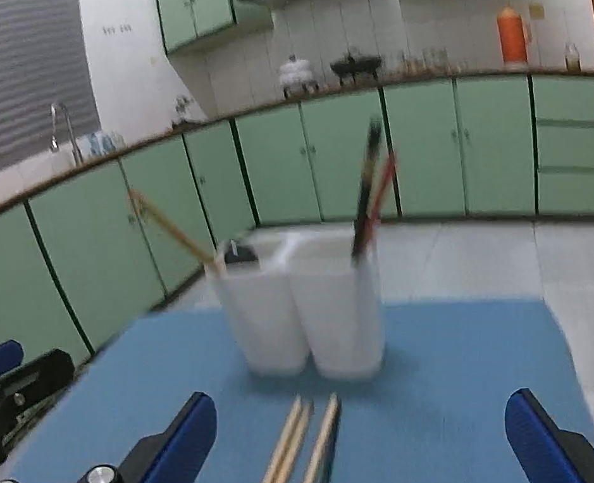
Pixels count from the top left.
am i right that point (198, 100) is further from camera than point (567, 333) yes
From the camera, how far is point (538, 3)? about 1.64 metres
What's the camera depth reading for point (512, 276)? about 1.33 metres
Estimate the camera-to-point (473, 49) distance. about 1.97 metres
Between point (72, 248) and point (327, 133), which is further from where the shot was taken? point (327, 133)
